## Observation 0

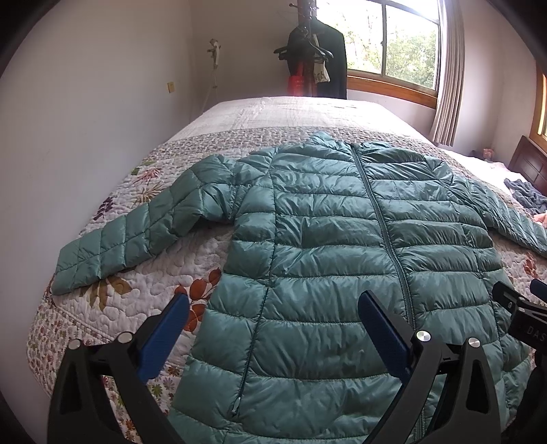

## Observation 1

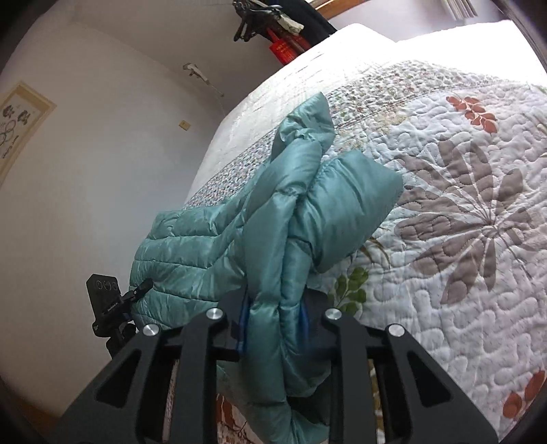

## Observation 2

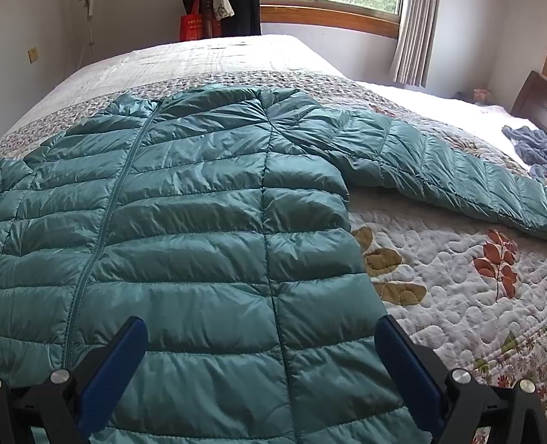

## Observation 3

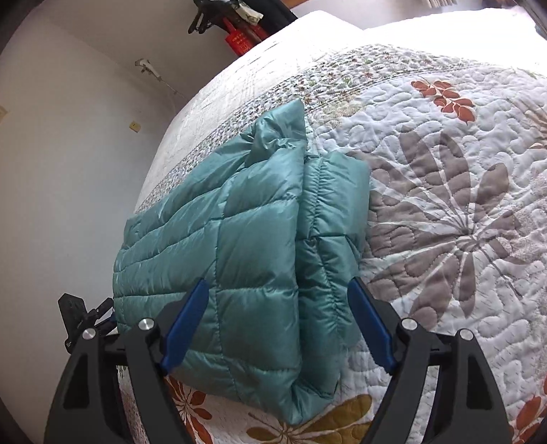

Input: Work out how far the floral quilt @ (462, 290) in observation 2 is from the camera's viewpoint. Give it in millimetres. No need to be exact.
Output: 197 millimeters
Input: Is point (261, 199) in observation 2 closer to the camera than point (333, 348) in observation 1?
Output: no
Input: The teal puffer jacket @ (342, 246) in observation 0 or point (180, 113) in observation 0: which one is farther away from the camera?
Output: point (180, 113) in observation 0
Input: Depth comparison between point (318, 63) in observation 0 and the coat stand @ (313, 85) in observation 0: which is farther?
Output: the coat stand @ (313, 85) in observation 0
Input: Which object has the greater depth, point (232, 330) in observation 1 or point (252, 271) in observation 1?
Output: point (252, 271) in observation 1
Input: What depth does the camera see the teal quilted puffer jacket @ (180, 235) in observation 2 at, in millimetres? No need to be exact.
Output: 204 millimeters
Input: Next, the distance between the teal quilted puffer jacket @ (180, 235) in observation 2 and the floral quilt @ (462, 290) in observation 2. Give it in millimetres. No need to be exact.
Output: 244 millimeters
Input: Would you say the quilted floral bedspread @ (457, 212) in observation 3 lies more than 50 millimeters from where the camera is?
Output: yes
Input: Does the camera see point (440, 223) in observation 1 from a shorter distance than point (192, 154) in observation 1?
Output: yes
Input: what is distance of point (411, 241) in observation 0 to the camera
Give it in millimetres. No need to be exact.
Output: 228 millimeters
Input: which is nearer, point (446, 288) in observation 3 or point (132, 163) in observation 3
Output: point (446, 288) in observation 3
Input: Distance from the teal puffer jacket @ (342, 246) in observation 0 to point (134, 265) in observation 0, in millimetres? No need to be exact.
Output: 281 millimeters
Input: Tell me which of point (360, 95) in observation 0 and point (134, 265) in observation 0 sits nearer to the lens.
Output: point (134, 265) in observation 0
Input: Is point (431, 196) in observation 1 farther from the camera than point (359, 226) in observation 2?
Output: no
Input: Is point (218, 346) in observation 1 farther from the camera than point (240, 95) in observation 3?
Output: no
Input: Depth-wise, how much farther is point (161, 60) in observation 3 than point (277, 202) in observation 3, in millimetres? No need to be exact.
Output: 1126 millimeters
